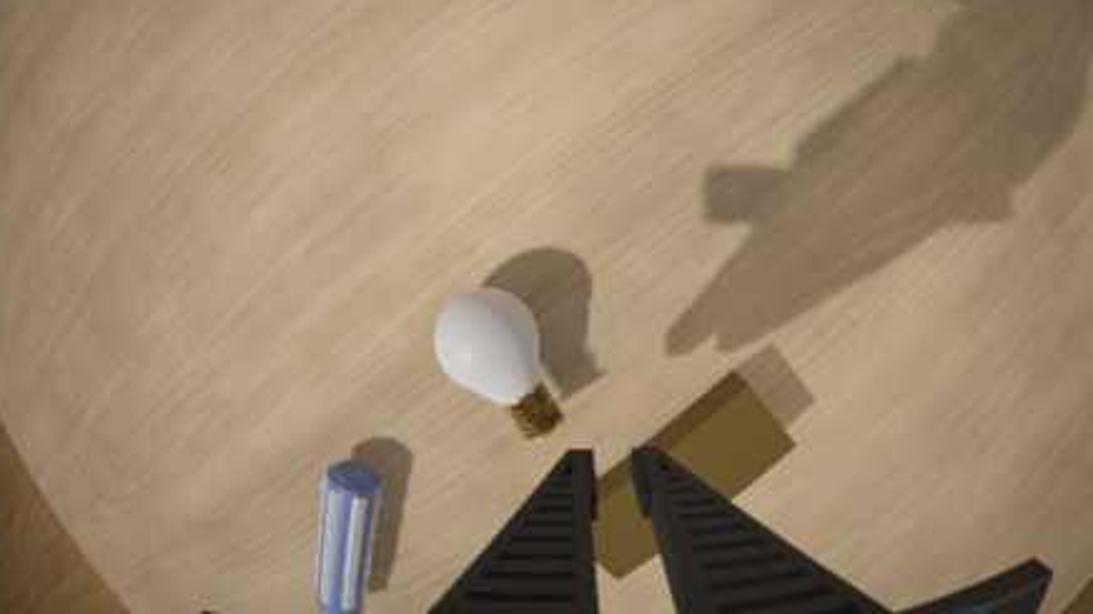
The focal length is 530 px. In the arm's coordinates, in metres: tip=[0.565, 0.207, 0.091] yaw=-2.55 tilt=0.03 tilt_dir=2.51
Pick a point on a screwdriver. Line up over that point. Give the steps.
Screwdriver: pixel (347, 540)
Spot straight below the gripper: (600, 407)
Offset right in the picture ≈ -0.084 m
Offset up in the picture ≈ -0.042 m
Picture right, in the arm's axes = (cos(yaw), sin(yaw)) = (cos(-2.55), sin(-2.55)) = (-0.830, -0.558)
Picture up, in the arm's axes = (-sin(yaw), cos(yaw)) = (0.558, -0.830)
Move = offset right * picture right + offset up * picture up = -0.084 * (-0.830, -0.558) + (-0.042) * (0.558, -0.830) = (0.046, 0.082) m
Target = tip + move = (0.565, 0.207) + (0.046, 0.082) = (0.611, 0.289) m
Distance to move = sqrt(0.046^2 + 0.082^2) = 0.094 m
Already lined up (within 0.02 m)? 0.094 >= 0.02, so no
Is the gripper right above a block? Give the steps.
Block: pixel (705, 444)
Spot straight below the gripper: (600, 407)
Offset right in the picture ≈ 0.030 m
Offset up in the picture ≈ -0.008 m
Picture right, in the arm's axes = (cos(yaw), sin(yaw)) = (cos(-2.55), sin(-2.55)) = (-0.830, -0.558)
Picture up, in the arm's axes = (-sin(yaw), cos(yaw)) = (0.558, -0.830)
Move = offset right * picture right + offset up * picture up = 0.030 * (-0.830, -0.558) + (-0.008) * (0.558, -0.830) = (-0.029, -0.010) m
Target = tip + move = (0.565, 0.207) + (-0.029, -0.010) = (0.536, 0.197) m
Distance to move = sqrt((-0.029)^2 + (-0.010)^2) = 0.031 m
Lined up (within 0.02 m)? 0.031 >= 0.02, so no
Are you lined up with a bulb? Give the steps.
Bulb: pixel (497, 357)
Spot straight below the gripper: (600, 407)
Offset right in the picture ≈ -0.028 m
Offset up in the picture ≈ 0.025 m
Picture right, in the arm's axes = (cos(yaw), sin(yaw)) = (cos(-2.55), sin(-2.55)) = (-0.830, -0.558)
Picture up, in the arm's axes = (-sin(yaw), cos(yaw)) = (0.558, -0.830)
Move = offset right * picture right + offset up * picture up = -0.028 * (-0.830, -0.558) + 0.025 * (0.558, -0.830) = (0.037, -0.005) m
Target = tip + move = (0.565, 0.207) + (0.037, -0.005) = (0.602, 0.202) m
Distance to move = sqrt(0.037^2 + (-0.005)^2) = 0.037 m
Lined up (within 0.02 m)? 0.037 >= 0.02, so no
